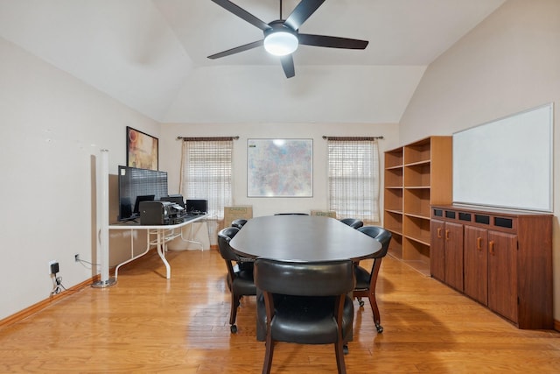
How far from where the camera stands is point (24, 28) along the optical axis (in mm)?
2066

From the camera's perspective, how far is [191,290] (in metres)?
2.81

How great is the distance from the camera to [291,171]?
188 inches

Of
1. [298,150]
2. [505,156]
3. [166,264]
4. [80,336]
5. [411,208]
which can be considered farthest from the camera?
[298,150]

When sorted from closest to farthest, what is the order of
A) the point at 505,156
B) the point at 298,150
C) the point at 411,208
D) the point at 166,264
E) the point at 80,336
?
the point at 80,336 → the point at 505,156 → the point at 166,264 → the point at 411,208 → the point at 298,150

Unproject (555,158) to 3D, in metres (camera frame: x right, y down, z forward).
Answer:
(2.34, -0.25, 2.02)

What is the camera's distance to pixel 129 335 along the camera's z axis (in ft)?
6.40

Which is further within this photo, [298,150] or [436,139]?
[298,150]

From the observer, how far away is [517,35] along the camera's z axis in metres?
2.37

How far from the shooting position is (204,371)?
1582 millimetres

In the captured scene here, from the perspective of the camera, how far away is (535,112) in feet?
7.14

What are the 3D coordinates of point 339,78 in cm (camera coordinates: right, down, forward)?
(103, -186, 409)

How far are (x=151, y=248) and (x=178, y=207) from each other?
1.65m

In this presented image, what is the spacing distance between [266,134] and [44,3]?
129 inches

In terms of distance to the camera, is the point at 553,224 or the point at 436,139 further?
the point at 436,139

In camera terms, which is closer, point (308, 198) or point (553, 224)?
point (553, 224)

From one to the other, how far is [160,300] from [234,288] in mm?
1202

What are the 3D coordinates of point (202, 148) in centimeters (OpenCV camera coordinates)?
(-154, -76, 473)

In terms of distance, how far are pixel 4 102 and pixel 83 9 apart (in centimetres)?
109

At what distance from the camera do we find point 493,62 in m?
2.66

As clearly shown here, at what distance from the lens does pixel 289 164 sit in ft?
15.6

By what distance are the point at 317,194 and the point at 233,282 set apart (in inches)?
124

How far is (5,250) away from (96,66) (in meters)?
2.08
